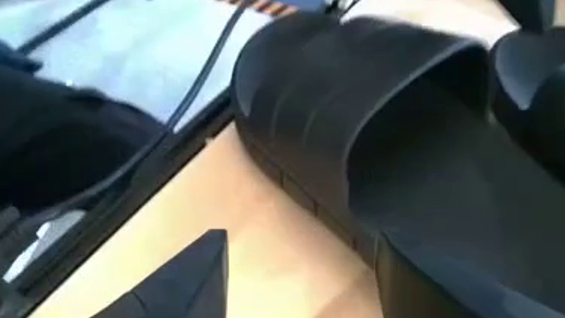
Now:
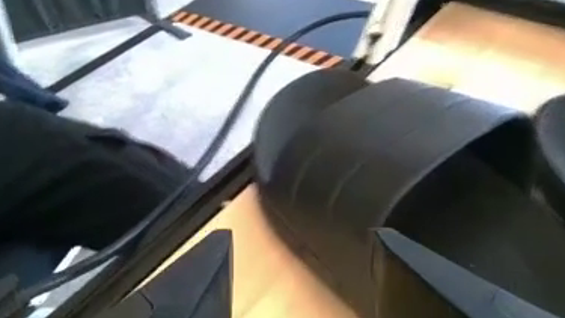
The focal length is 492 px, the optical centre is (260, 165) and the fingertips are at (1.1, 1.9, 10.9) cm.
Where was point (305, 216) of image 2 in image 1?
[283, 145]
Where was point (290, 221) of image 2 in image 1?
[270, 151]
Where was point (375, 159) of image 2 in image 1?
[344, 90]
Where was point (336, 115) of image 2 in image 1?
[310, 53]
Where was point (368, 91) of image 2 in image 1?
[339, 30]
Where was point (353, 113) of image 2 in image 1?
[325, 51]
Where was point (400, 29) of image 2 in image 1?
out of view
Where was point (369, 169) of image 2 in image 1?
[339, 99]
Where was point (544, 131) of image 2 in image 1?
[499, 62]
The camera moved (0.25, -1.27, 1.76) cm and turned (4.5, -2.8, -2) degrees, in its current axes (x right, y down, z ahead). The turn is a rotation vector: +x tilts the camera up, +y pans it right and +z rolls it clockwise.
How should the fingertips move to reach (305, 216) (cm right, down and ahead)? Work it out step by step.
In image 1: (283, 145)
Lens distortion: small
With the camera's turn undone = (283, 145) rotated by (-4.5, 2.8, 2) degrees = (307, 185)
Parallax in y = 185 - 216 = -31 px
Pixels from centre = 185 - 165 = 20 px
Depth = (focal length * move down - pixels from centre * move ahead) / parallax = (492 * (-1.27) - 20 * 1.76) / (-31) = (-624.84 - 35.2) / (-31) = -660.04 / (-31) = 21.3 cm
Right of the camera = (x - centre x) * depth / focal length = (305 - 260) * 21.3 / 492 = 1.9 cm
Down from the camera = (y - centre y) * depth / focal length = (216 - 165) * 21.3 / 492 = 2.2 cm
From the fingertips = (right, down, depth) - fingertips = (1.9, 2.2, 21.3) - (1.1, 1.9, 10.9) = (0.8, 0.3, 10.4) cm
Would the fingertips close on that exact spot? no
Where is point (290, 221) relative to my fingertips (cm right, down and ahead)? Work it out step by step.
In image 1: (270, 151)
Lens distortion: small
With the camera's turn undone = (270, 151) rotated by (-4.5, 2.8, 2) degrees = (294, 190)
Parallax in y = 190 - 221 = -31 px
Pixels from centre = 190 - 165 = 25 px
Depth = (focal length * move down - pixels from centre * move ahead) / parallax = (492 * (-1.27) - 25 * 1.76) / (-31) = (-624.84 - 44) / (-31) = -668.84 / (-31) = 21.6 cm
Right of the camera = (x - centre x) * depth / focal length = (290 - 260) * 21.6 / 492 = 1.3 cm
Down from the camera = (y - centre y) * depth / focal length = (221 - 165) * 21.6 / 492 = 2.5 cm
From the fingertips = (right, down, depth) - fingertips = (1.3, 2.5, 21.6) - (1.1, 1.9, 10.9) = (0.2, 0.6, 10.7) cm
Would the fingertips close on that exact spot? no
